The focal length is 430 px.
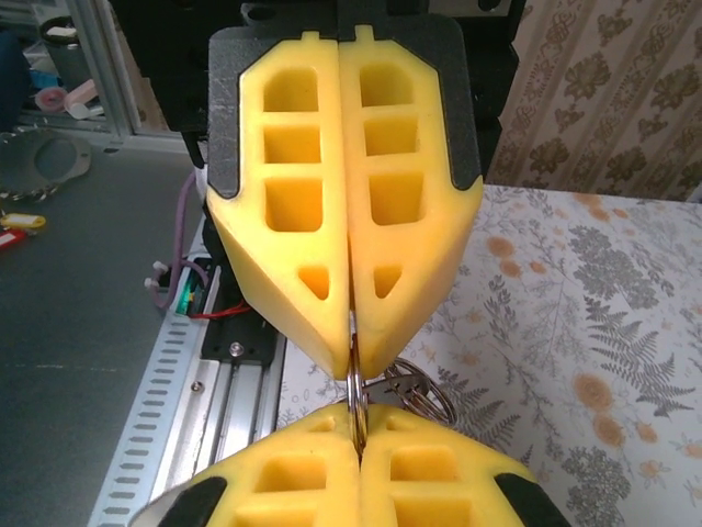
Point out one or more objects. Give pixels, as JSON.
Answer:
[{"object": "keyring", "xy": [355, 387]}]

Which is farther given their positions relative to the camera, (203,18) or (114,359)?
(114,359)

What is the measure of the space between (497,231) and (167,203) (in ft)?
1.502

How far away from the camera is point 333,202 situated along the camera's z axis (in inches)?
3.03

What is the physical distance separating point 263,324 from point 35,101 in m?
0.608

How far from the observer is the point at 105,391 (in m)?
0.390

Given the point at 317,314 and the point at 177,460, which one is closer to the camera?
the point at 317,314

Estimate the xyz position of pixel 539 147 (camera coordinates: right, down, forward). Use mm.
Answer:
(314, -196, 723)

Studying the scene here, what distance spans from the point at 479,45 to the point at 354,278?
9.1 centimetres

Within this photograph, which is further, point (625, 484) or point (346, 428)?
point (625, 484)

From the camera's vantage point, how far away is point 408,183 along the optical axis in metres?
0.081

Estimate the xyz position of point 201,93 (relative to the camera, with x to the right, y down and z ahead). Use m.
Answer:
(-0.042, -0.047, 0.118)

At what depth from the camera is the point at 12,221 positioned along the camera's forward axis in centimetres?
51.2

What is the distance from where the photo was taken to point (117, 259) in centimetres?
49.8

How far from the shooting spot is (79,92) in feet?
2.252

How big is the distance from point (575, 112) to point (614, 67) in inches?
3.07

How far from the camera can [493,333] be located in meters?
0.483

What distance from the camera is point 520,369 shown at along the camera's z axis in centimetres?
45.3
